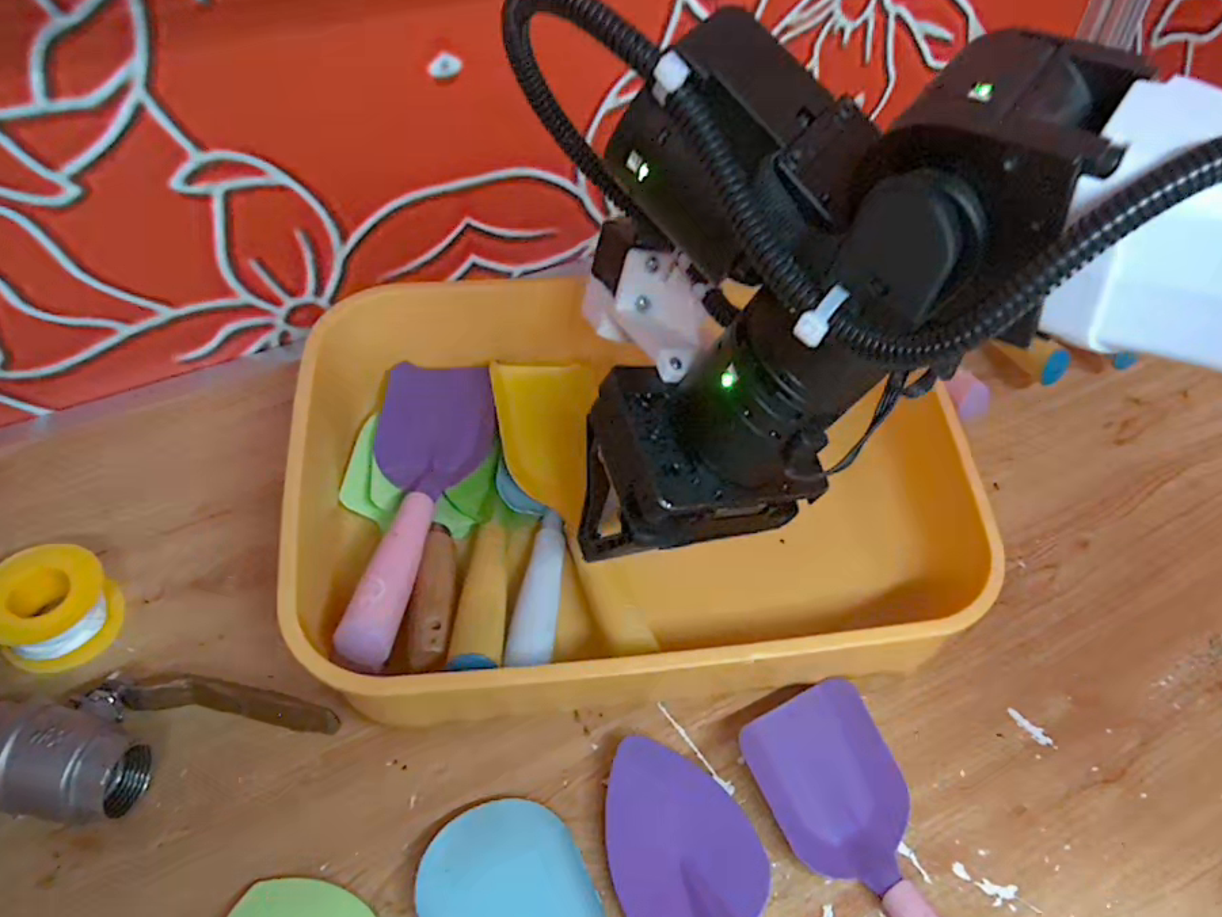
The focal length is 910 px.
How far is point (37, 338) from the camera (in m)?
0.52
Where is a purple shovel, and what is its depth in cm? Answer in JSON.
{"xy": [823, 764], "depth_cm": 45.9}
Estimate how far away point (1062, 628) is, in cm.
54.0
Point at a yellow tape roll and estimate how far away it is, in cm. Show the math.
Pixel: (46, 605)
Endpoints: (5, 558), (92, 660)
Span in the image = sqrt((92 - 5)**2 + (660 - 558)**2) = 134 px
Real span ~ 6.4 cm
Distance from the camera = focal length * real span / span in the image = 910 * 6.4 / 134 = 43.5 cm
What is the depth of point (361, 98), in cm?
52.9
